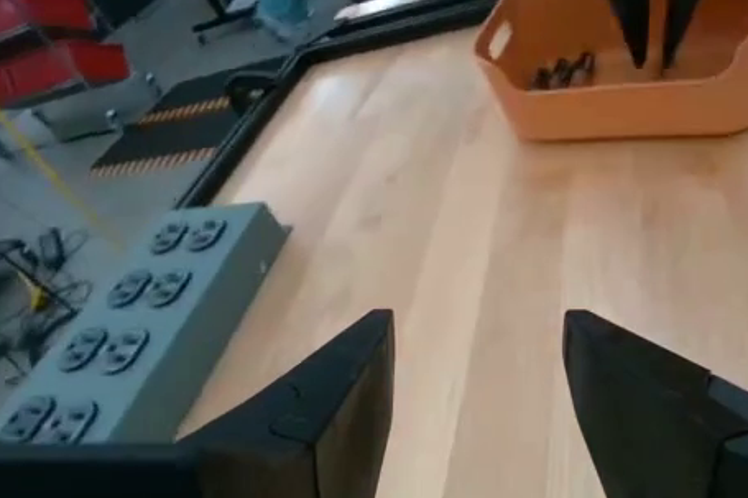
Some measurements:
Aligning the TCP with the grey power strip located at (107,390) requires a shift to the left.
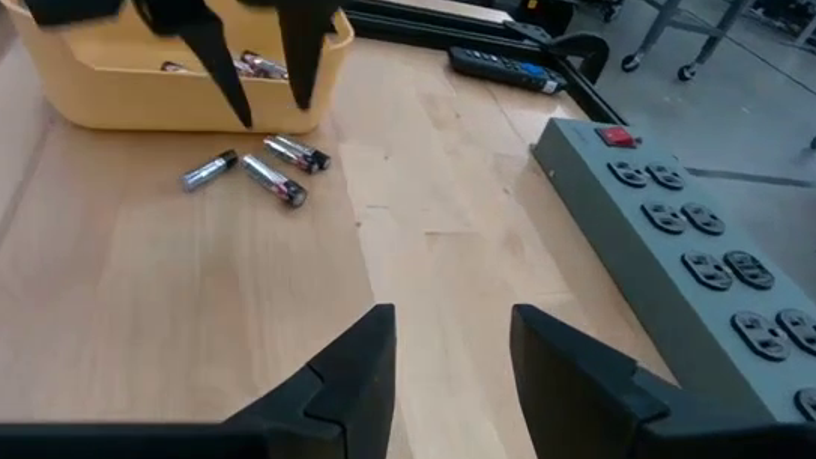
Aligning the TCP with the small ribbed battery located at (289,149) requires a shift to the left.
